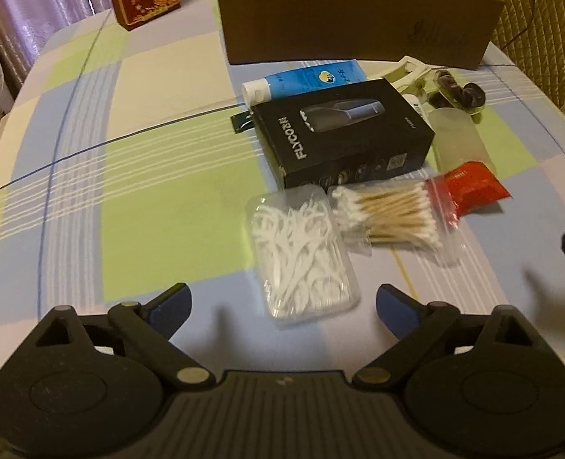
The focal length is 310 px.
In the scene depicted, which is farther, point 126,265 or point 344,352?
point 126,265

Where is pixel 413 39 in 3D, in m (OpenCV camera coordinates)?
(0.158, -0.225, 0.294)

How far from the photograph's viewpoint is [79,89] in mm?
326

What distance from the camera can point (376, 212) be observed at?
8.16 inches

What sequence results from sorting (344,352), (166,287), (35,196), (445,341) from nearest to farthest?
(445,341)
(344,352)
(166,287)
(35,196)

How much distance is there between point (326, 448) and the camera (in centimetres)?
4.3

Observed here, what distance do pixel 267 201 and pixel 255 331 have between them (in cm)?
8.7

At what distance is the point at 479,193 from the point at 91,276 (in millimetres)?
314

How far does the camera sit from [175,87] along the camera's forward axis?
1.025 ft

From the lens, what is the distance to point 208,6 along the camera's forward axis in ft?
1.364

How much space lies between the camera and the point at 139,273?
21.4 cm

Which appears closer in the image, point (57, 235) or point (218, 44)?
point (57, 235)

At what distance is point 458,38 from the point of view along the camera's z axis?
0.285 metres

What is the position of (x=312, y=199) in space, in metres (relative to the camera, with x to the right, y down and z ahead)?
(0.020, -0.020, 0.209)

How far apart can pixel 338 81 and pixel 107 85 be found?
0.291 meters

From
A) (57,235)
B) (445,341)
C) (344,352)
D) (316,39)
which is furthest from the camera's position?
(316,39)

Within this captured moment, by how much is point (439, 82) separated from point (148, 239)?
0.312m

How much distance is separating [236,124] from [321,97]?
0.089 m

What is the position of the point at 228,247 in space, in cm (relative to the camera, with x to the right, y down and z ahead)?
(-4.0, 1.3, 22.3)

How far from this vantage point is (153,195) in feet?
0.810

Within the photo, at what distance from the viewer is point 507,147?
26.4cm

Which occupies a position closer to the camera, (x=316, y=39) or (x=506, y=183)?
(x=506, y=183)

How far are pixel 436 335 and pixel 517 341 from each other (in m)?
0.030
